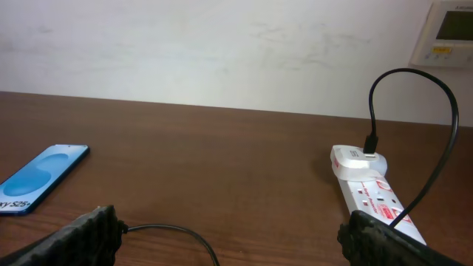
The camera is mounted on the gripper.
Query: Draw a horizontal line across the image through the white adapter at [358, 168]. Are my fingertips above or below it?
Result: Below.
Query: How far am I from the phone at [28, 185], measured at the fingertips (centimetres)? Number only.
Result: 38.8
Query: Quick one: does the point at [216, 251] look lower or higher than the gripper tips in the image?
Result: Lower.
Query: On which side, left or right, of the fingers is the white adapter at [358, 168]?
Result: right
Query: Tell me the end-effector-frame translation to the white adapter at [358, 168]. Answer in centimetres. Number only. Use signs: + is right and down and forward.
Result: 17.4, 11.6, 21.5
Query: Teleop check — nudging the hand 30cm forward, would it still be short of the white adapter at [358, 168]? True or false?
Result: False.
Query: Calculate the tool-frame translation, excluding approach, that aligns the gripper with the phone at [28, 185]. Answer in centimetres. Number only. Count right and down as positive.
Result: -29.8, 14.1
